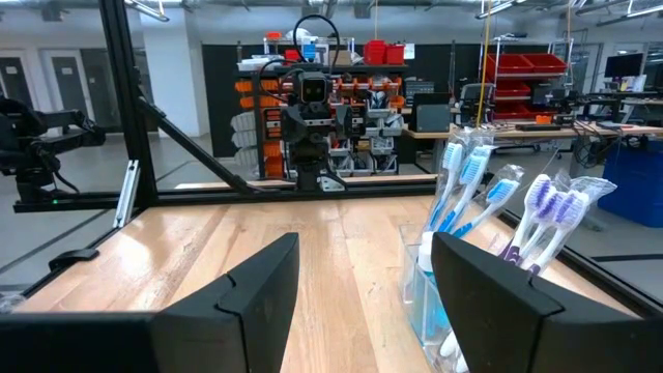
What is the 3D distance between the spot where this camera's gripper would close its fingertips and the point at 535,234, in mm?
238

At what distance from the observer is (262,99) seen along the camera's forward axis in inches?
100.81

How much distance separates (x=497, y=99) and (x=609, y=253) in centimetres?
194.6

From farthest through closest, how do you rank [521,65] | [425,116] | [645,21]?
[645,21] → [521,65] → [425,116]

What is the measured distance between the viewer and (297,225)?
630mm

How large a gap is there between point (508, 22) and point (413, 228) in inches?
208.54

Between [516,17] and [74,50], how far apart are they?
20.175 feet

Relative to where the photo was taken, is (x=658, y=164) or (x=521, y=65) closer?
(x=658, y=164)

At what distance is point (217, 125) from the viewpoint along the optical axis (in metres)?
3.915

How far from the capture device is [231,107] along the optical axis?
3851 mm

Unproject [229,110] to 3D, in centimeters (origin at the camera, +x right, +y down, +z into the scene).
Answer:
(-119.1, -89.3, 385.8)

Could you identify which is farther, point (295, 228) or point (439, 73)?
point (439, 73)

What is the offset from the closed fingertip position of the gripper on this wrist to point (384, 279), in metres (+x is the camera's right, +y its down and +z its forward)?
(0.060, 0.106, 0.344)

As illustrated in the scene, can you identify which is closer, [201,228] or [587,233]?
[201,228]

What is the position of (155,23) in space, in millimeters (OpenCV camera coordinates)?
(-2568, -2389, 4818)

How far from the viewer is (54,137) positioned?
0.755 m

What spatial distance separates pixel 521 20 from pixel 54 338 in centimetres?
587.0

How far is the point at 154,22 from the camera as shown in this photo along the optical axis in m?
4.813

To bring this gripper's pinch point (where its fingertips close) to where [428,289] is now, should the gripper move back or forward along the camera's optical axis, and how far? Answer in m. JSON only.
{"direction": "forward", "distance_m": 0.206}

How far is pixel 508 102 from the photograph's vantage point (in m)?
3.574

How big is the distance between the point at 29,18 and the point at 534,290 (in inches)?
247.78

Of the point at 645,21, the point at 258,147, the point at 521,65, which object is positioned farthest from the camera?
the point at 645,21

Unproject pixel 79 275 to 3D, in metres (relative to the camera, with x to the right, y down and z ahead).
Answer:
(-0.358, 0.124, 0.468)

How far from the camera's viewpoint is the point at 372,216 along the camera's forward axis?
0.669m

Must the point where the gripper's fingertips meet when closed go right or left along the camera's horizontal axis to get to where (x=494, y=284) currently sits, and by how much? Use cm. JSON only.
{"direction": "right", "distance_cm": 2.4}

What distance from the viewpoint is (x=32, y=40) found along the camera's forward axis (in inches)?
173.41

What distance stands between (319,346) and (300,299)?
8.1 centimetres
